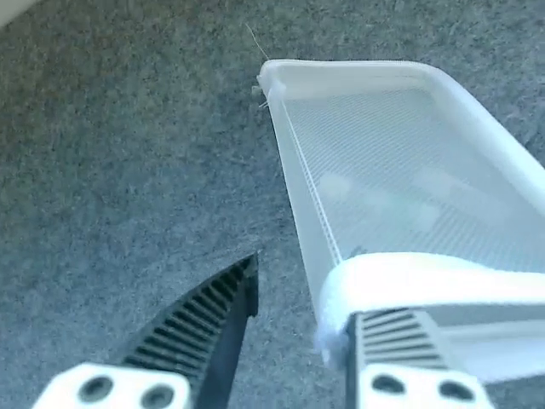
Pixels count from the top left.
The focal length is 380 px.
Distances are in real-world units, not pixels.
Prompt: What's the distance between the point at (43, 73) and the point at (23, 359)?
Response: 27.8 cm

Prompt: Less than 12 cm between the lens and the point at (133, 378)?
Response: yes

Prompt: please estimate depth for the point at (110, 373)
Response: 7.7 cm

